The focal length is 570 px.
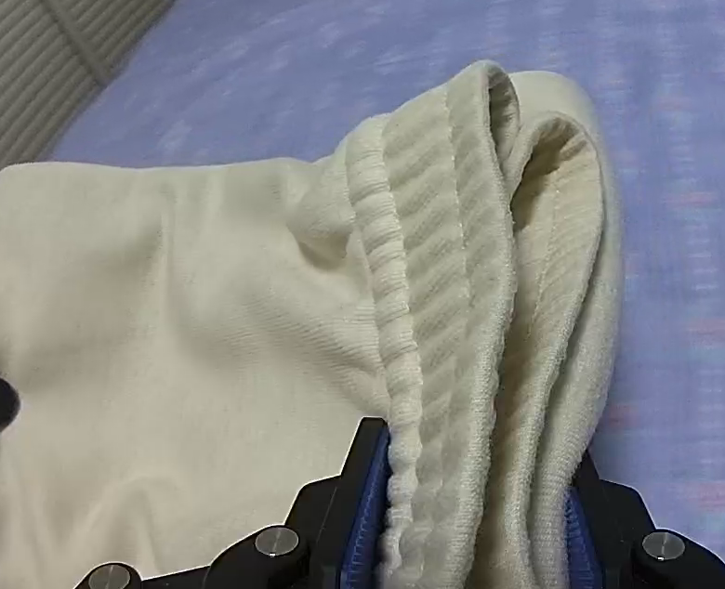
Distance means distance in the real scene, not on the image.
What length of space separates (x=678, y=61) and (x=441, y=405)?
38.0cm

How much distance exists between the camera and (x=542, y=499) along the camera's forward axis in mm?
84

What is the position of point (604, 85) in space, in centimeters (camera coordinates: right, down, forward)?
(16.7, -14.9, 36.0)

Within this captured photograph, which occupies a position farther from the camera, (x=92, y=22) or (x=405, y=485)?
(x=92, y=22)

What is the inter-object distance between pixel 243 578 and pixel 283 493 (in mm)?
78

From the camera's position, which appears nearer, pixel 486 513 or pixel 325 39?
pixel 486 513

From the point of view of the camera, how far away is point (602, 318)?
0.307 ft

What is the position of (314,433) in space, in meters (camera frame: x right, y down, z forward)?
(-0.013, 0.036, 0.145)

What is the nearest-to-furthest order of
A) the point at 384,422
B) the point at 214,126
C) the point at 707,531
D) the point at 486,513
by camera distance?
1. the point at 486,513
2. the point at 384,422
3. the point at 707,531
4. the point at 214,126

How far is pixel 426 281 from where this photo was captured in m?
0.109

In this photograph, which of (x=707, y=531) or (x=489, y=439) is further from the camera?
(x=707, y=531)

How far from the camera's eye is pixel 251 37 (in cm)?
67.3

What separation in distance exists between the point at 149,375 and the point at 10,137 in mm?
1408

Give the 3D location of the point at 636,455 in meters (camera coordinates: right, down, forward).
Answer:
(0.117, 0.072, 0.222)

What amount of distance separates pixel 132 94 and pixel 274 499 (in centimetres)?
76.2

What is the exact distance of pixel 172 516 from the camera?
167mm

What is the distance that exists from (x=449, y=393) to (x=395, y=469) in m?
0.017

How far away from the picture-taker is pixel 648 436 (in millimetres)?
225

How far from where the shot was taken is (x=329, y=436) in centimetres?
14.2

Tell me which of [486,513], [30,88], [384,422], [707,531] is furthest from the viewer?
[30,88]

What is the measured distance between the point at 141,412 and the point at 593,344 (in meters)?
0.151

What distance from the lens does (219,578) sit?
0.229 ft

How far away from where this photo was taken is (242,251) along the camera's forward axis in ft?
0.575
